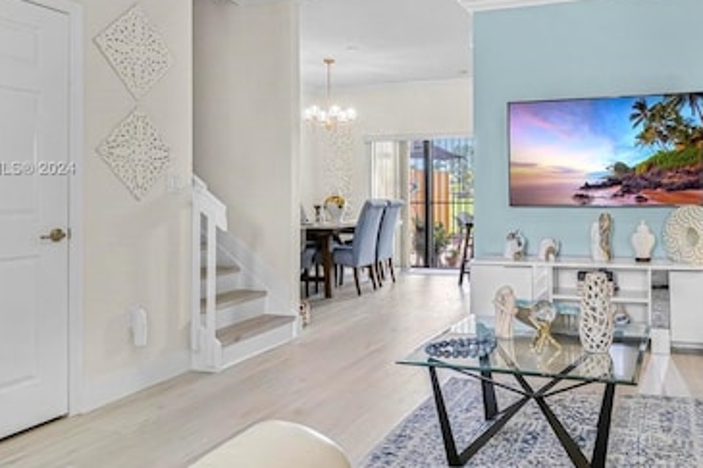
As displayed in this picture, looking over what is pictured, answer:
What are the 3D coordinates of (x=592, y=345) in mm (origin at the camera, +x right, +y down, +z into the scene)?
(993, 459, 2435)

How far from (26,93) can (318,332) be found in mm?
2677

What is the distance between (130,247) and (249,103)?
5.60 feet

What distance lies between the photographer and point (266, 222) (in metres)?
4.82

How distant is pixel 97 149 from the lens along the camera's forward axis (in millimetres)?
3374

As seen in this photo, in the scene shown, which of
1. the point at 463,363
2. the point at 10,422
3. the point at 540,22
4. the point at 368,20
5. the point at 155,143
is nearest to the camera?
the point at 463,363

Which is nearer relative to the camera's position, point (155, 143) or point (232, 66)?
point (155, 143)

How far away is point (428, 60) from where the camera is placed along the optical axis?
6788mm

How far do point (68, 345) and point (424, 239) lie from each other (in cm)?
590

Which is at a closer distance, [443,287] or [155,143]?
[155,143]

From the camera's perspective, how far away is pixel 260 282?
4905 mm

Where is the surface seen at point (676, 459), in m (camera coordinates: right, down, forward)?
(1.30, 0.89, 2.35)

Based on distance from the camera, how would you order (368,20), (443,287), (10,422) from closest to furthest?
(10,422), (368,20), (443,287)

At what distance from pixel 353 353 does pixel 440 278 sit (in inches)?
144

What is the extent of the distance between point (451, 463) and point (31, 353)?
201 cm

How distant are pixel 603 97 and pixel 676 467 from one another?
2.85 meters

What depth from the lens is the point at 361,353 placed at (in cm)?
422

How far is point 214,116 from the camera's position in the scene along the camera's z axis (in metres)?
5.02

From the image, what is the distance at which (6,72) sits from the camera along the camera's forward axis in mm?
2941

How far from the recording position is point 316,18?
5.34 meters

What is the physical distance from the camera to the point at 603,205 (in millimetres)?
4346

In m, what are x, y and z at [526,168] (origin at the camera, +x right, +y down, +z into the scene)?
(1.38, -0.51, 4.59)

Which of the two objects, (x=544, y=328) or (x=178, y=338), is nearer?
(x=544, y=328)
